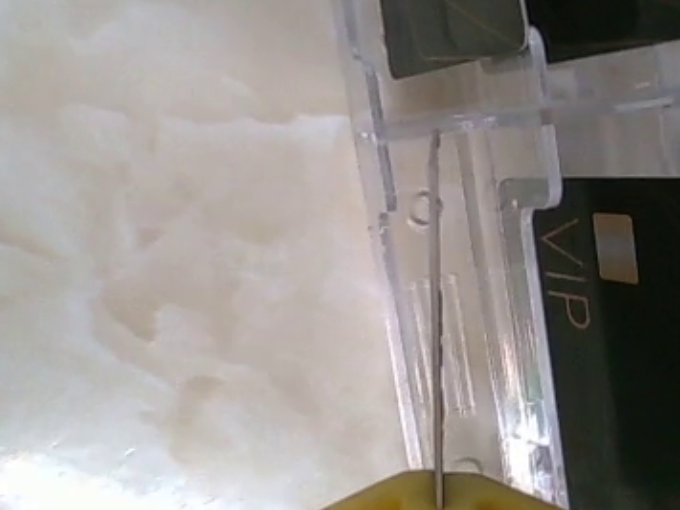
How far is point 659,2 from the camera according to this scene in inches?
3.83

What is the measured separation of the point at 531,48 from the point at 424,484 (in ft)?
0.22

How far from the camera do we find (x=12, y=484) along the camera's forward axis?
0.595 ft

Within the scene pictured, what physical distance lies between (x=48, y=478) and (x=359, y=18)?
12.4 cm

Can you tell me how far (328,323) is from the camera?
0.17 m

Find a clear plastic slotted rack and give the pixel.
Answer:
(456,142)

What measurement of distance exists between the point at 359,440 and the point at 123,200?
7.4cm

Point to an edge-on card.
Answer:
(435, 334)

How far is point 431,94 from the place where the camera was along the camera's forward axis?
0.509 feet

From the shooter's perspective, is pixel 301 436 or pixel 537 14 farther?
pixel 301 436

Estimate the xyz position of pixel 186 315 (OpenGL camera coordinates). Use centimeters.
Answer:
(-3.3, -1.3, -17.1)

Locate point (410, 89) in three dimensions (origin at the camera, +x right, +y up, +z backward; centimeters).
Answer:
(1.5, 3.5, -15.6)

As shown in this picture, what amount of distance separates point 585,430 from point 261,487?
3.23 inches

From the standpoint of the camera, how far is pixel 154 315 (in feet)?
0.56

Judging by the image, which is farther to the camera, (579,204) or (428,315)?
(428,315)

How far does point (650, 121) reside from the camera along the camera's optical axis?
4.34 inches

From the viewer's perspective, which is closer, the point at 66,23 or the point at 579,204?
the point at 579,204

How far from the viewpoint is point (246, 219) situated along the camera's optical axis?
0.17m

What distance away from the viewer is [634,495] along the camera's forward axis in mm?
120
